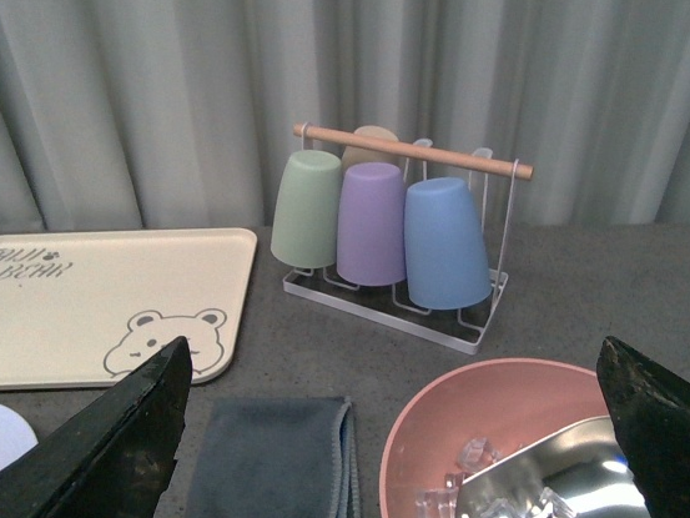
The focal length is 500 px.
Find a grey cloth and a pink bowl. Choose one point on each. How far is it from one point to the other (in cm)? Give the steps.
Grey cloth: at (275, 463), depth ≈ 37.5 cm
Pink bowl: at (443, 421), depth ≈ 33.2 cm
Difference across the image ≈ 12.8 cm
Depth difference = 37.5 - 33.2 = 4.3 cm
Straight-line distance = sqrt(difference across the image^2 + depth difference^2) = sqrt(12.8^2 + 4.3^2) = 13.5 cm
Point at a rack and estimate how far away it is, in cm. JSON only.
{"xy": [412, 151], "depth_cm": 48.1}
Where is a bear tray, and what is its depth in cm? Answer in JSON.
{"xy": [82, 300], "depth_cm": 57.4}
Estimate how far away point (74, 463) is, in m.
0.07
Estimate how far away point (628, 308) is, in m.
0.54
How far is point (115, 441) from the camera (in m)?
0.07
